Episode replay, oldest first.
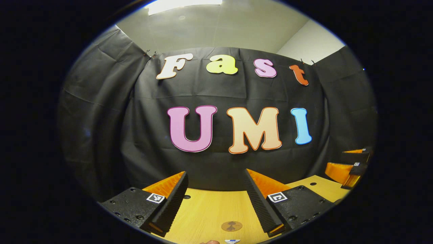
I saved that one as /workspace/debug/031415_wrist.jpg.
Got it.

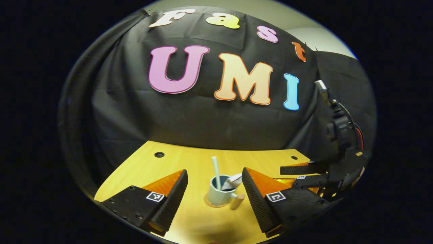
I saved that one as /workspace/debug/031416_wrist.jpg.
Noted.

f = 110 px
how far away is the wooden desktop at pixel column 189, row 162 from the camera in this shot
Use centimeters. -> roughly 48.0cm
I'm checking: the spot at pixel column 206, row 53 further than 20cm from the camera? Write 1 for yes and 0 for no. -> 1
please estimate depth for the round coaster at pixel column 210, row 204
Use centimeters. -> roughly 25.3cm
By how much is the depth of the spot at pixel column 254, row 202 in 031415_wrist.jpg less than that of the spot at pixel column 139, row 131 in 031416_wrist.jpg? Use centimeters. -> 45.2cm
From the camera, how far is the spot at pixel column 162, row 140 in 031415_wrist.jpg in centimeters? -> roughly 65.1cm
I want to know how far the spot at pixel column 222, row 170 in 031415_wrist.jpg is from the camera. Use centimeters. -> roughly 63.1cm
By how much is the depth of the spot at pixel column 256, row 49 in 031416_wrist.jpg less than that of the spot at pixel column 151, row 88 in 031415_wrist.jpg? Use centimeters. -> 21.0cm
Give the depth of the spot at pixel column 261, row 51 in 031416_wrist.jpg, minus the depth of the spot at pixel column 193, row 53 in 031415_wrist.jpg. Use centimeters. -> -22.8cm
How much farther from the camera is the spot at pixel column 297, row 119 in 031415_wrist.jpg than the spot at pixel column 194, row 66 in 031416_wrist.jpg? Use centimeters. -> 16.7cm
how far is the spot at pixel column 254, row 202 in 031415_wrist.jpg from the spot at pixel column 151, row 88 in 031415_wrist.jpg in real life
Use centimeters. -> roughly 91.4cm
